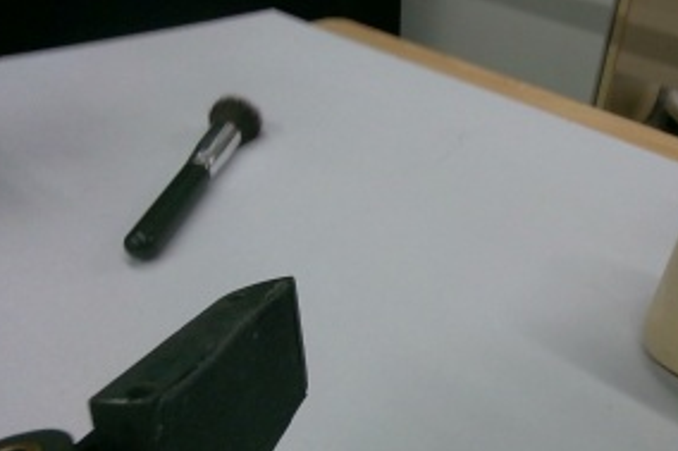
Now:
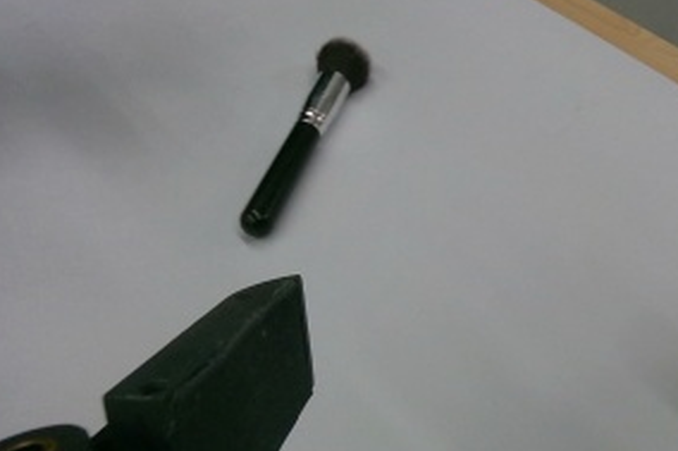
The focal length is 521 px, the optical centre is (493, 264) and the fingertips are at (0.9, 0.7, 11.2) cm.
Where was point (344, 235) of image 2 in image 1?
[234, 250]
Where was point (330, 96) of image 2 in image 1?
[221, 142]
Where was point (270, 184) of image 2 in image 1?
[157, 214]
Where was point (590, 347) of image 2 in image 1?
[479, 315]
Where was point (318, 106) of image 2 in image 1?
[209, 149]
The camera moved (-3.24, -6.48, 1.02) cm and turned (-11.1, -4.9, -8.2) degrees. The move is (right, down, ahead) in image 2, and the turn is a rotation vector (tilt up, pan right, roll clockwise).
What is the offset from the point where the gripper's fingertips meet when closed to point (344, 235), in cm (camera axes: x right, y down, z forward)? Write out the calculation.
In image 1: (234, 250)
Lens distortion: small
With the camera's turn undone = (234, 250) rotated by (11.1, 4.9, 8.2) degrees = (292, 116)
Disparity in y = 116 - 235 = -119 px
Pixels from centre = 116 - 264 = -148 px
Depth = (focal length * move down - pixels from centre * move ahead) / disparity = (521 * (-6.48) - (-148) * 1.02) / (-119) = (-3376.08 - (-150.96)) / (-119) = -3225.12 / (-119) = 27.1 cm
Right of the camera = (x - centre x) * depth / focal length = (344 - 493) * 27.1 / 521 = -7.8 cm
Down from the camera = (y - centre y) * depth / focal length = (235 - 264) * 27.1 / 521 = -1.5 cm
From the fingertips = (right, down, depth) - fingertips = (-7.8, -1.5, 27.1) - (0.9, 0.7, 11.2) = (-8.7, -2.2, 15.9) cm
Between the fingers? no
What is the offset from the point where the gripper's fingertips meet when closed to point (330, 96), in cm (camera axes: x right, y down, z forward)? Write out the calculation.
In image 1: (221, 142)
Lens distortion: small
With the camera's turn undone = (221, 142) rotated by (11.1, 4.9, 8.2) degrees = (286, 0)
Disparity in y = 0 - 96 = -96 px
Pixels from centre = 0 - 264 = -264 px
Depth = (focal length * move down - pixels from centre * move ahead) / disparity = (521 * (-6.48) - (-264) * 1.02) / (-96) = (-3376.08 - (-269.28)) / (-96) = -3106.8 / (-96) = 32.4 cm
Right of the camera = (x - centre x) * depth / focal length = (330 - 493) * 32.4 / 521 = -10.1 cm
Down from the camera = (y - centre y) * depth / focal length = (96 - 264) * 32.4 / 521 = -10.4 cm
From the fingertips = (right, down, depth) - fingertips = (-10.1, -10.4, 32.4) - (0.9, 0.7, 11.2) = (-11.0, -11.1, 21.2) cm
Between the fingers? no
